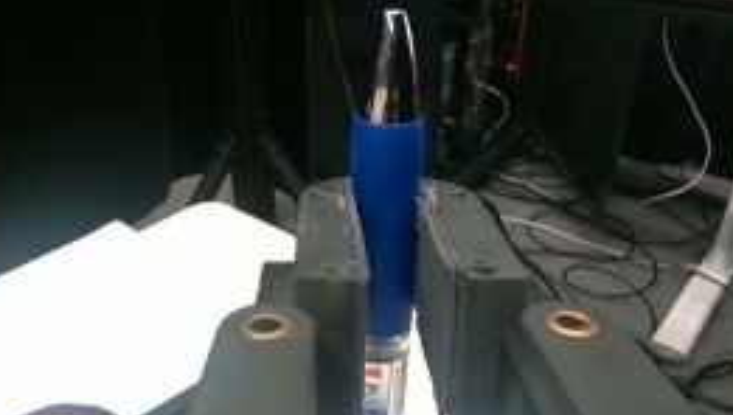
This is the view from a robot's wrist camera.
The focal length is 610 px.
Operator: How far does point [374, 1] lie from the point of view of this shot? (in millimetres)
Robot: 1439 mm.
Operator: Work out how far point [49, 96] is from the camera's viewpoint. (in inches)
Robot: 28 in.
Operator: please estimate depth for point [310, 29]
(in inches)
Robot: 58 in.
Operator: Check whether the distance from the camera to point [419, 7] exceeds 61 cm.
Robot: Yes.
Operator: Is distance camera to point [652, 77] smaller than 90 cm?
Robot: No.
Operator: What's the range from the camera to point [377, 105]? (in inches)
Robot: 4 in.
